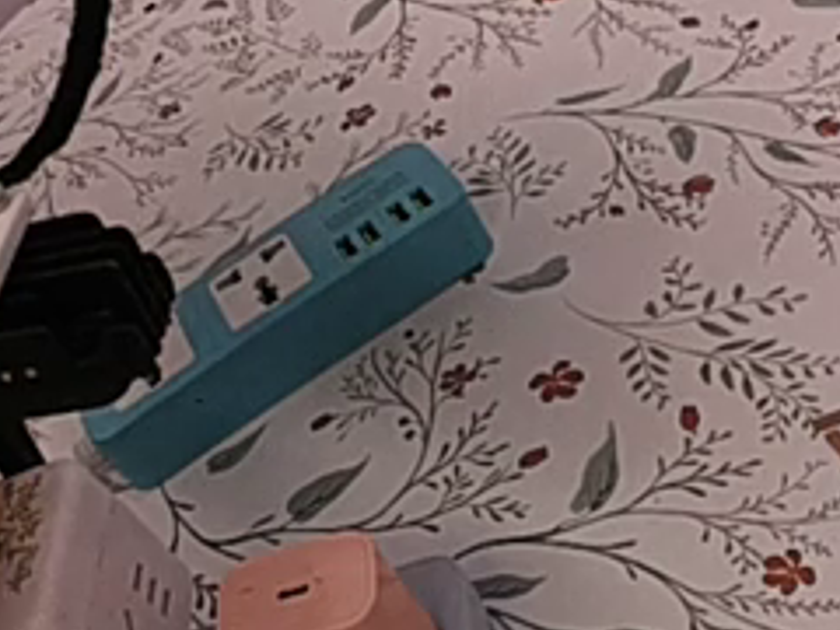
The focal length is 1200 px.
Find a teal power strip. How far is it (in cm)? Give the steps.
Position in the image: (281, 306)
Edges: (88, 441), (463, 189)
Apparent span = sqrt((463 - 88)^2 + (441 - 189)^2) = 452 px
True span: about 15.7 cm
Depth = focal length * true span / apparent span = 1200 * 15.7 / 452 = 41.7 cm
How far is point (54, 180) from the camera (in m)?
0.571
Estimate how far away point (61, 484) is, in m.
0.272
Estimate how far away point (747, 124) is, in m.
0.427
